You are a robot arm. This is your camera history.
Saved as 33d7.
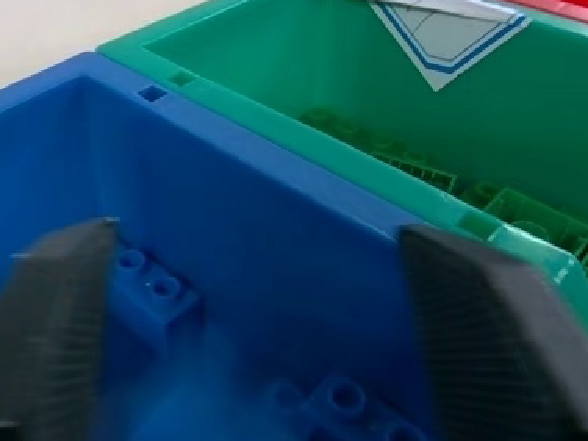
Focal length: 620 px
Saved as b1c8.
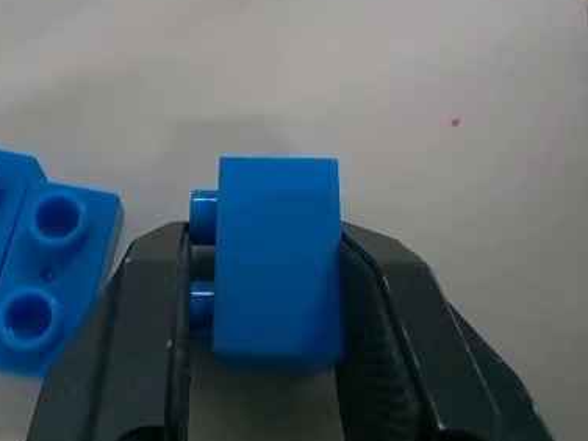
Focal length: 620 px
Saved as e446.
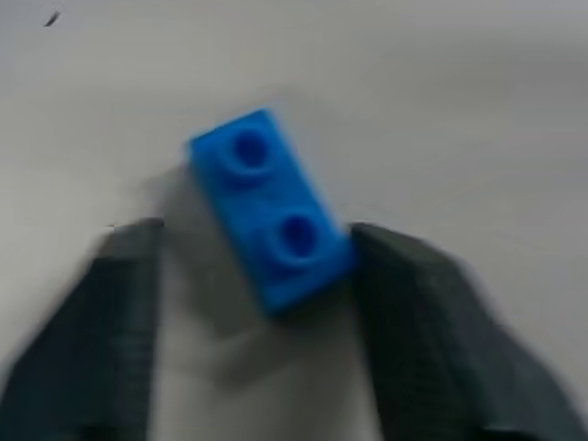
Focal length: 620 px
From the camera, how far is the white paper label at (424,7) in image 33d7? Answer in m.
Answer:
It's about 0.247 m away.
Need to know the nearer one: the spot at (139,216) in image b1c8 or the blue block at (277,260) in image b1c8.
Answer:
Going with the blue block at (277,260) in image b1c8.
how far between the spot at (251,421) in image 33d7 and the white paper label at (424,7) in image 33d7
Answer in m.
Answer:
My estimate is 0.171 m.
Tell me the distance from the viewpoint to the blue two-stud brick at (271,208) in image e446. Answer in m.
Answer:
0.100 m or so.
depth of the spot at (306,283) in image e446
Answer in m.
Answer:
0.099 m, roughly.
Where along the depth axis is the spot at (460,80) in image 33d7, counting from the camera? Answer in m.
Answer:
It's roughly 0.253 m from the lens.
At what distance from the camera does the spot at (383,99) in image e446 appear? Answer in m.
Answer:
I'd estimate 0.119 m.
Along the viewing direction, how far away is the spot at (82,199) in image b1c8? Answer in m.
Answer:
I'd estimate 0.100 m.
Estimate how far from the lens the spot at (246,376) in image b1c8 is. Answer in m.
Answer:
Around 0.100 m.
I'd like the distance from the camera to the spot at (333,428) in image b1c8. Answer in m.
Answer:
About 0.097 m from the camera.
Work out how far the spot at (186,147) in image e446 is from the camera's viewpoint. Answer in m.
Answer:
About 0.113 m.
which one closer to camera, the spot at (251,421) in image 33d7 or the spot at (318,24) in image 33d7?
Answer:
The spot at (251,421) in image 33d7 is in front.
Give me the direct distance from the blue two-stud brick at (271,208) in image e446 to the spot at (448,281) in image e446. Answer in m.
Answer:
That's roughly 0.029 m.
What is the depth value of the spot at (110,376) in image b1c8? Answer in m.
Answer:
I'd estimate 0.063 m.
